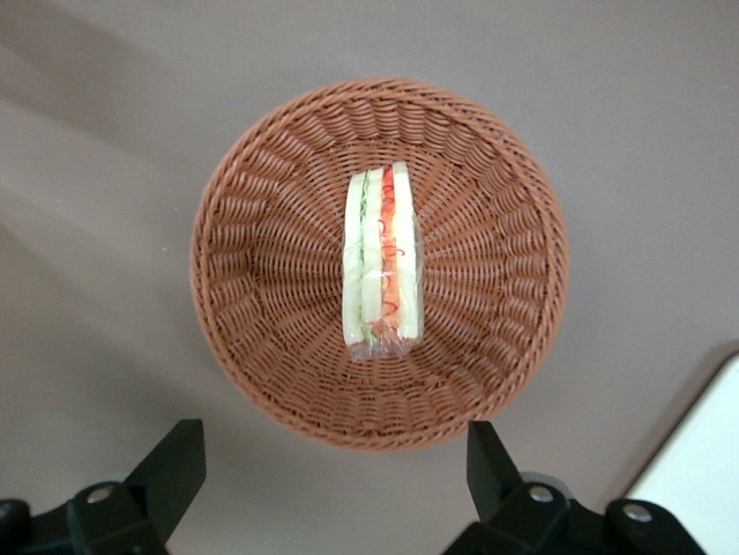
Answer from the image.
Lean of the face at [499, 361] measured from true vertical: 26°
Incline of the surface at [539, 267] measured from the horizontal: 64°
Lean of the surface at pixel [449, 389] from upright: 27°
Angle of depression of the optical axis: 80°
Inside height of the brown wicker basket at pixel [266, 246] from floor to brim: 4.6 cm
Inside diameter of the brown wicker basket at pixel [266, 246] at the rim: 27.2 cm
